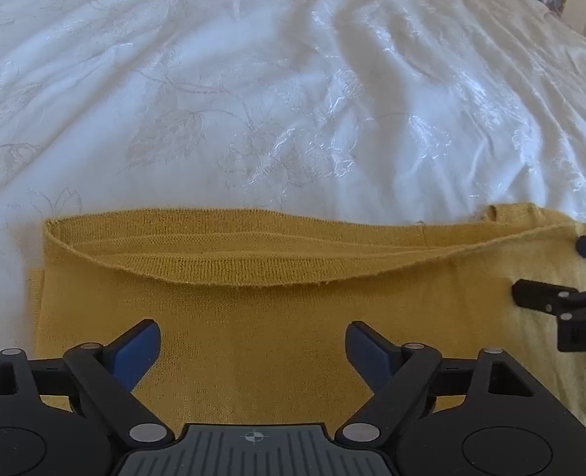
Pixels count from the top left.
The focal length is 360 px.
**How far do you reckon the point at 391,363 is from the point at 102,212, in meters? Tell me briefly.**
About 0.173 meters apart.

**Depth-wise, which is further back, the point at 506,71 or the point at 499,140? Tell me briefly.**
The point at 506,71 is further away.

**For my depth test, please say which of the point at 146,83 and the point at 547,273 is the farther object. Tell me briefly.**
It would be the point at 146,83.

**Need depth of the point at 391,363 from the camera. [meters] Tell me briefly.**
I'd say 0.103 meters.

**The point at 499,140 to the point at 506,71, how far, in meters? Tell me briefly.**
Roughly 0.222 meters in a straight line.

